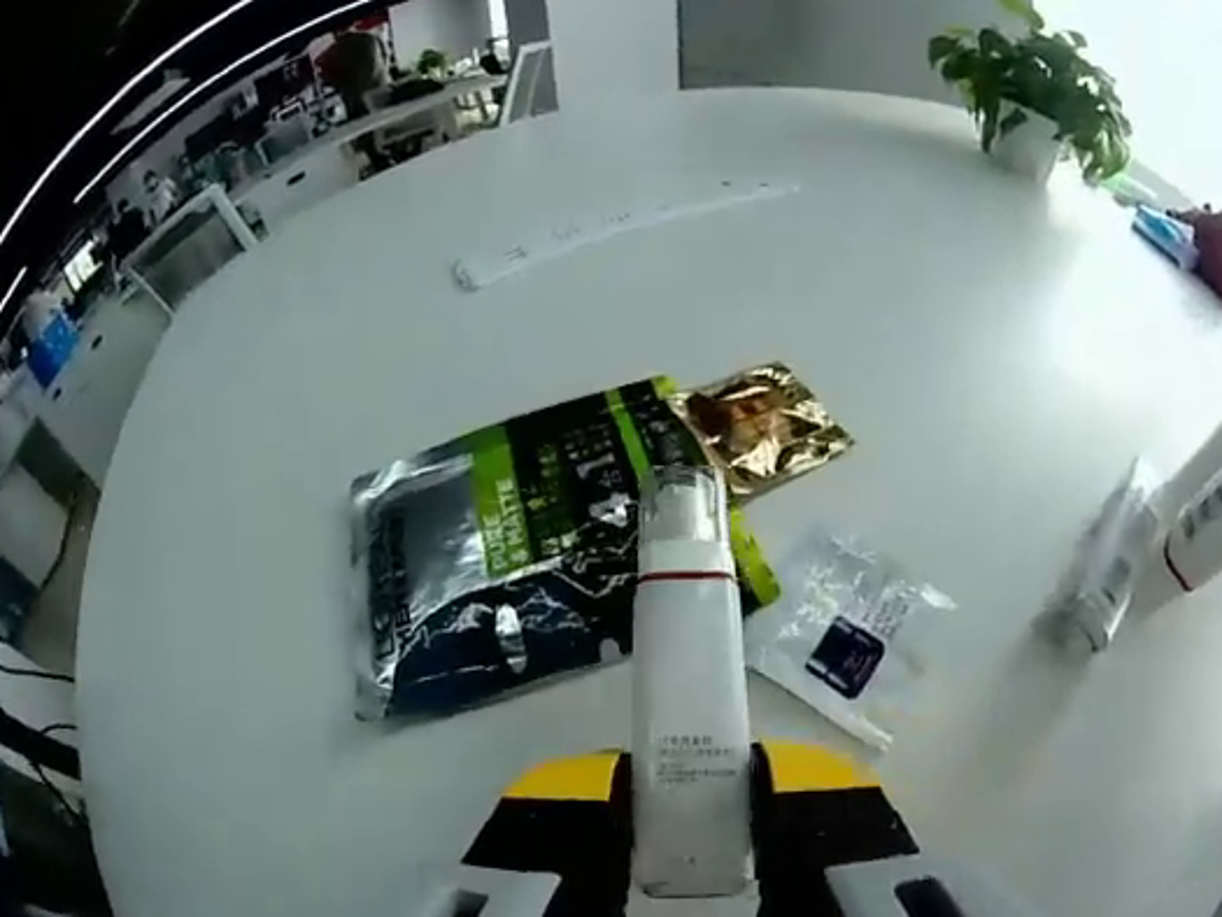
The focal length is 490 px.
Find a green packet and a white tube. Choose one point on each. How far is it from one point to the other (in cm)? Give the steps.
Green packet: pixel (496, 538), depth ≈ 17.9 cm
White tube: pixel (692, 741), depth ≈ 10.0 cm
Offset in the image plane ≈ 8.4 cm
Depth offset = 17.9 - 10.0 = 7.9 cm
Total distance = sqrt(offset in the image plane^2 + depth offset^2) = sqrt(8.4^2 + 7.9^2) = 11.5 cm
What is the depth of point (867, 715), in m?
0.145
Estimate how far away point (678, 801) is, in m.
0.092
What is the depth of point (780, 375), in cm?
22.5
